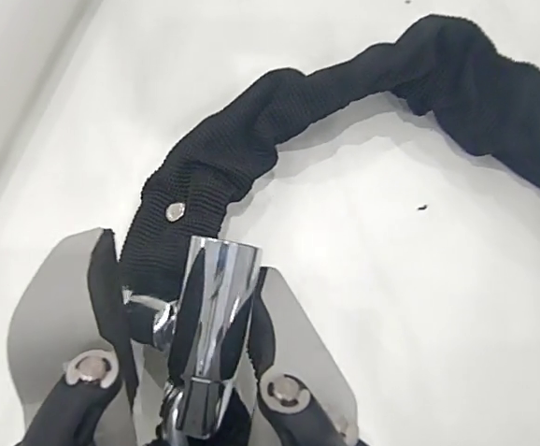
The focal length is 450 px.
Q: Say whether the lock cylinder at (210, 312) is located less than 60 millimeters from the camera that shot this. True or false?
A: False.
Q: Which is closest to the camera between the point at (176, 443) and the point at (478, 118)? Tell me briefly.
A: the point at (176, 443)
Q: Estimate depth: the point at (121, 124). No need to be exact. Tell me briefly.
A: Roughly 147 millimeters.
